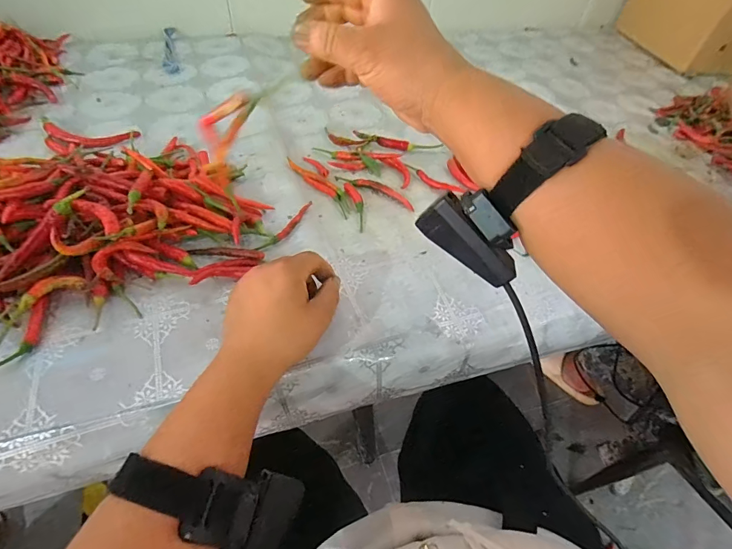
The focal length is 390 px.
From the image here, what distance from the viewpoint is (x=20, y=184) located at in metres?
0.35

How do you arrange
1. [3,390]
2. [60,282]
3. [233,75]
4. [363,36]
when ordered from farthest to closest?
[233,75], [60,282], [3,390], [363,36]

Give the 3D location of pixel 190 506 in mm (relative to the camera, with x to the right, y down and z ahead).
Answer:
(-96, 128, 216)

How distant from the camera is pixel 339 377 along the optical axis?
1.073ft

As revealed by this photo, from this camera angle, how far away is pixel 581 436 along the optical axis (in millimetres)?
1020

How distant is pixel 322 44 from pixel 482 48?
27.23 inches

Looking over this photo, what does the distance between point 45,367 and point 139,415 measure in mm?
88

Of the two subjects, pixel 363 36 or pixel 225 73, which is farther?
pixel 225 73

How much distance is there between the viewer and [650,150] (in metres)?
0.61

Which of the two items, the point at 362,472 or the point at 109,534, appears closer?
the point at 109,534

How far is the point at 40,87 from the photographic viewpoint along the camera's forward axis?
547 millimetres

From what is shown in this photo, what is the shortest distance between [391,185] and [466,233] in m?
0.26

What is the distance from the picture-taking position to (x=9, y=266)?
0.32 metres

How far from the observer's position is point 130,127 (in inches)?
20.11

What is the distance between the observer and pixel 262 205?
427mm

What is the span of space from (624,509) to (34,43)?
4.737 feet

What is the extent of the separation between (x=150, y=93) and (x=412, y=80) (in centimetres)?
49.4

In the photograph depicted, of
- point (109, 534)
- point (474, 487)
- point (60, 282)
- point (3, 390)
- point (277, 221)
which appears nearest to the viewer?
point (109, 534)

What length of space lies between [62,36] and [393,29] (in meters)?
0.72

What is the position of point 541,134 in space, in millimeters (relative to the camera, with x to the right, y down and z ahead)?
(98, -78, 219)

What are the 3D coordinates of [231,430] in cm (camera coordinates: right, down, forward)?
(-8.4, 9.7, 24.5)

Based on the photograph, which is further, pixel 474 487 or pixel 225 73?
pixel 225 73

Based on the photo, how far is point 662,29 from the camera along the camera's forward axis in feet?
2.60
